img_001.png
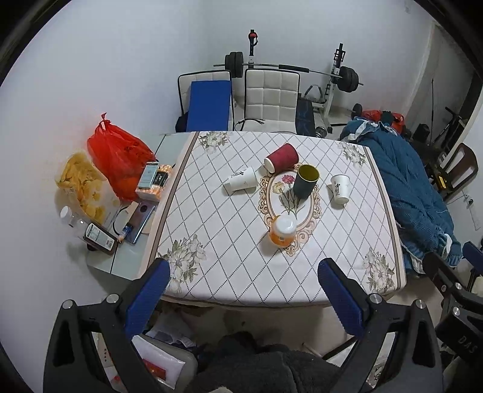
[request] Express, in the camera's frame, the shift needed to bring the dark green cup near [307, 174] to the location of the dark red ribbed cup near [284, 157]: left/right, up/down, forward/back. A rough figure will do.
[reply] left: 3 inches, up: 3 inches, forward: 3 inches
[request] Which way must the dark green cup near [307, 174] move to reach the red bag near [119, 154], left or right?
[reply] left
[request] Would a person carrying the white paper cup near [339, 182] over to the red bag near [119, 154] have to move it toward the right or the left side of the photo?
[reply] left
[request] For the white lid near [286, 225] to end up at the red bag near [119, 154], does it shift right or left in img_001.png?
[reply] left
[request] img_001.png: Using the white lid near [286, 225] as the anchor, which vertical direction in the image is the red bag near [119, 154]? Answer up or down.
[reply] up
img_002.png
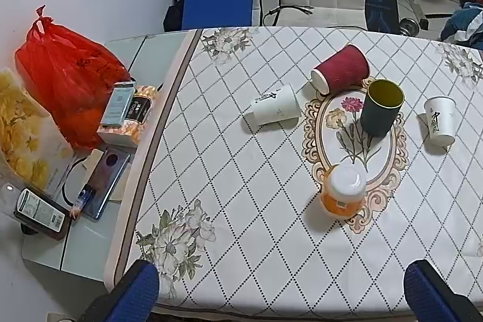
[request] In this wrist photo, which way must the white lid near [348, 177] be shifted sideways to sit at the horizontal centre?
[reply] left
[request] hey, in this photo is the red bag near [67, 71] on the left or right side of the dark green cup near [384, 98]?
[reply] left
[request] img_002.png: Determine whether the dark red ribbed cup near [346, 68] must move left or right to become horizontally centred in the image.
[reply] left
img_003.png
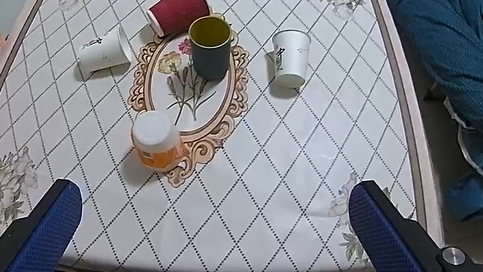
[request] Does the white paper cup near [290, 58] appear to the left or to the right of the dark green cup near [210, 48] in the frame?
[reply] right
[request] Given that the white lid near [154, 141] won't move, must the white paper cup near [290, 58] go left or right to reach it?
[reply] left
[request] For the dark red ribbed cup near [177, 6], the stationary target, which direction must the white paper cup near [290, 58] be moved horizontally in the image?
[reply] left
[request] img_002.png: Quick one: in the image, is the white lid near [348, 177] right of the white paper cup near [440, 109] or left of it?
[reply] left
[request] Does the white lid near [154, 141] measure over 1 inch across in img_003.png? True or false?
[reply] true
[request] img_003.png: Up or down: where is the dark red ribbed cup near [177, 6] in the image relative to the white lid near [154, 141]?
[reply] up
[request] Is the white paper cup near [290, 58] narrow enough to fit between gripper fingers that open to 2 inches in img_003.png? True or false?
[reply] false
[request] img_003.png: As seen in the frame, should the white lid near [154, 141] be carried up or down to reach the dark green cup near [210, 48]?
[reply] up
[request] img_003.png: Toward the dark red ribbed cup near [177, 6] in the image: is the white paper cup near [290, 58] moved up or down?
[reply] up
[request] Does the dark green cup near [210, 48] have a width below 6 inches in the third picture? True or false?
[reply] true
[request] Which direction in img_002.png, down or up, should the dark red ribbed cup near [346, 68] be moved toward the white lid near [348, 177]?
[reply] down
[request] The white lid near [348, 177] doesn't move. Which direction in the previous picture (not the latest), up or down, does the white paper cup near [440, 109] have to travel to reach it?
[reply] down
